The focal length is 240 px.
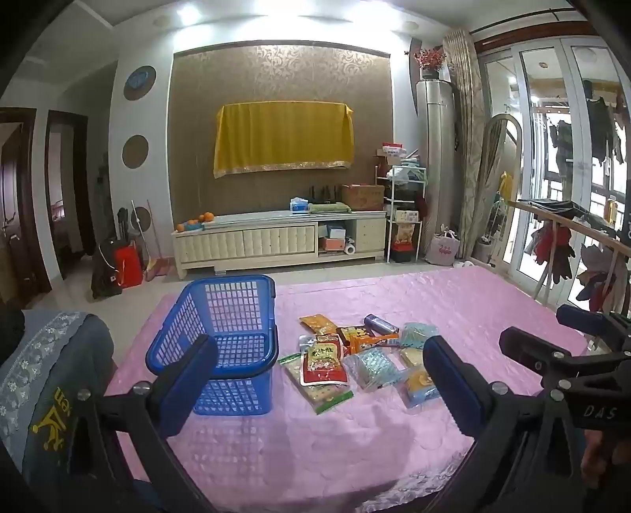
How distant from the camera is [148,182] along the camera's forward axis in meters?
1.63

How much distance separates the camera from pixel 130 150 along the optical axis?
147.0 centimetres

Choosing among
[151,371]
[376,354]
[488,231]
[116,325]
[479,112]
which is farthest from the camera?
[488,231]

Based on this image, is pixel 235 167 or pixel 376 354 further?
pixel 235 167

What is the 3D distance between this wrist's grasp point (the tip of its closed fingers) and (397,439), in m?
0.25

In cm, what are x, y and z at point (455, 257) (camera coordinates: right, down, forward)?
(123.1, -6.8, 194.5)

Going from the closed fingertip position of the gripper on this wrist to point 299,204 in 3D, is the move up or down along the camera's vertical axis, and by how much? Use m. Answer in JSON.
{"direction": "up", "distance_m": 0.487}

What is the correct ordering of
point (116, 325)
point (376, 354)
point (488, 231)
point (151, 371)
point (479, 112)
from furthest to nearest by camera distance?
point (488, 231)
point (479, 112)
point (116, 325)
point (376, 354)
point (151, 371)

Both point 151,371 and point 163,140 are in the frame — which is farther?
point 163,140

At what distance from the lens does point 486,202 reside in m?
1.90

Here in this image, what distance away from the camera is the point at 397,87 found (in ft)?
5.84

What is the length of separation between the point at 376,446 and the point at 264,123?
203.4cm

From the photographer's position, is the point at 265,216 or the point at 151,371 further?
the point at 265,216

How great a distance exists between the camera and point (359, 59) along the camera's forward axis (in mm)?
1625

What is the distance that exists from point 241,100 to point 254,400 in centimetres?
211.6

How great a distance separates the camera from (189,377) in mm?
79

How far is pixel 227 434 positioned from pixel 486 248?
252.6 cm

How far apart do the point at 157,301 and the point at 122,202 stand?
107.6 cm

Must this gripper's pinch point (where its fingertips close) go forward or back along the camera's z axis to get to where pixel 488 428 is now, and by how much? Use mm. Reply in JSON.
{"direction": "back", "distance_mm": 86}

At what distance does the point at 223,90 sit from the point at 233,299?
198.3cm

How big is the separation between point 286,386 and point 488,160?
240.1 centimetres

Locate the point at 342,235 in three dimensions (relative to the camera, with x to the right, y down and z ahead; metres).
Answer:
(0.182, -0.231, 1.871)

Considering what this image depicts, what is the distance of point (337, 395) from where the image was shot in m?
0.32

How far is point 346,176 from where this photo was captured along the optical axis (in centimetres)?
202.1

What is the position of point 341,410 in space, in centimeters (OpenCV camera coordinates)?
(3.2, 21.2, 30.5)

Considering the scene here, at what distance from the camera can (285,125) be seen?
1699 mm

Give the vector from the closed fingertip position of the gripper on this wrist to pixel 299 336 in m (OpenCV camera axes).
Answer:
(-0.041, 0.110, 0.342)
